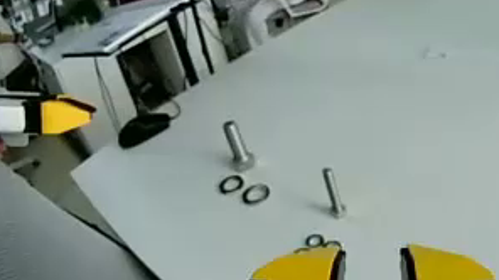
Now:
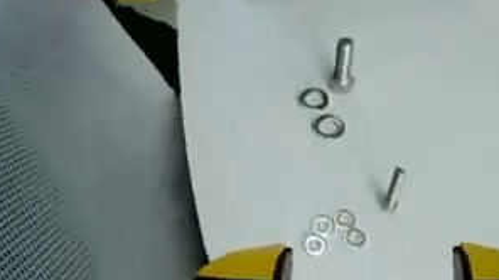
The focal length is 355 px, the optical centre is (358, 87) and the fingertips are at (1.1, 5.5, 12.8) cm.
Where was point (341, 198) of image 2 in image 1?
[300, 230]
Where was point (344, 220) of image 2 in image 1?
[314, 242]
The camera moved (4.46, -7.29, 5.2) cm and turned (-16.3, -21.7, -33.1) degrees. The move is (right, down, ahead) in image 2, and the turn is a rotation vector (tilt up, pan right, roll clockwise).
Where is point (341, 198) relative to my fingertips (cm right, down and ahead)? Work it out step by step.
Same point in image 1: (300, 230)
Lens distortion: noticeable, but triangulation still works here
Corrected for the turn = (300, 230) rotated by (16.3, 21.7, 33.1) degrees = (393, 111)
Shift in y = 111 - 198 = -87 px
Pixels from centre = 111 - 87 = 24 px
Depth = (focal length × move down - pixels from centre × move ahead) / shift = (355 × (-7.29) - 24 × 5.2) / (-87) = (-2587.95 - 124.8) / (-87) = -2712.75 / (-87) = 31.2 cm
Right of the camera ≈ -1.6 cm
Down from the camera ≈ 10.2 cm
From the fingertips = (right, down, depth) - fingertips = (-1.6, 10.2, 31.2) - (1.1, 5.5, 12.8) = (-2.7, 4.7, 18.4) cm
Between the fingers? no
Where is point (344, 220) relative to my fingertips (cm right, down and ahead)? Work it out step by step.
Same point in image 1: (314, 242)
Lens distortion: noticeable, but triangulation still works here
Corrected for the turn = (314, 242) rotated by (16.3, 21.7, 33.1) degrees = (397, 128)
Shift in y = 128 - 220 = -92 px
Pixels from centre = 128 - 87 = 41 px
Depth = (focal length × move down - pixels from centre × move ahead) / shift = (355 × (-7.29) - 41 × 5.2) / (-92) = (-2587.95 - 213.2) / (-92) = -2801.15 / (-92) = 30.4 cm
Right of the camera ≈ -1.3 cm
Down from the camera ≈ 12.0 cm
From the fingertips = (right, down, depth) - fingertips = (-1.3, 12.0, 30.4) - (1.1, 5.5, 12.8) = (-2.4, 6.5, 17.6) cm
Between the fingers? no
